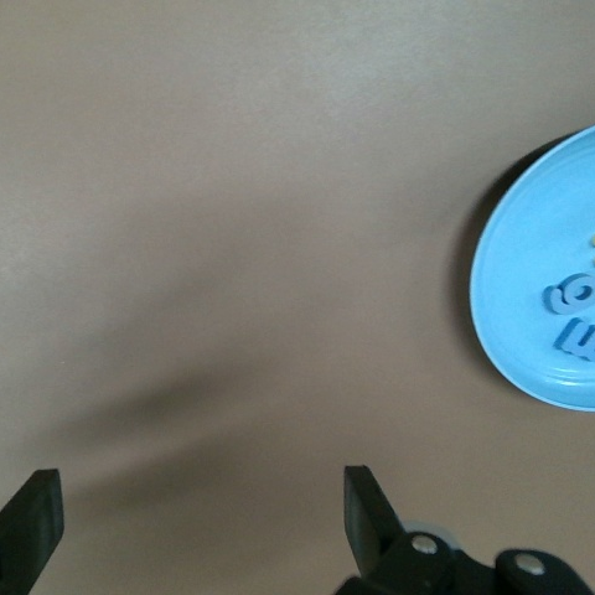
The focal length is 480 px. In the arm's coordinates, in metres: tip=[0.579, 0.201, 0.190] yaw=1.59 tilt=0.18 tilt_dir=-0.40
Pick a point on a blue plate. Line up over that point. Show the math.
Blue plate: pixel (548, 284)
Where the gripper would land: (237, 307)
Gap right in the image ~ 0.216 m
Gap up in the image ~ 0.019 m
Image right, in the arm's axes = (cos(yaw), sin(yaw)) = (cos(1.59), sin(1.59)) = (-0.019, 1.000)
Image up, in the arm's axes = (-sin(yaw), cos(yaw)) = (-1.000, -0.019)
Move = gap right * image right + gap up * image up = 0.216 * (-0.019, 1.000) + 0.019 * (-1.000, -0.019) = (-0.023, 0.216) m
Goal = tip + move = (0.579, 0.201) + (-0.023, 0.216) = (0.556, 0.417) m
Length of the move = sqrt((-0.023)**2 + 0.216**2) = 0.217 m
Already lined up (within 0.02 m)? 0.217 >= 0.02, so no
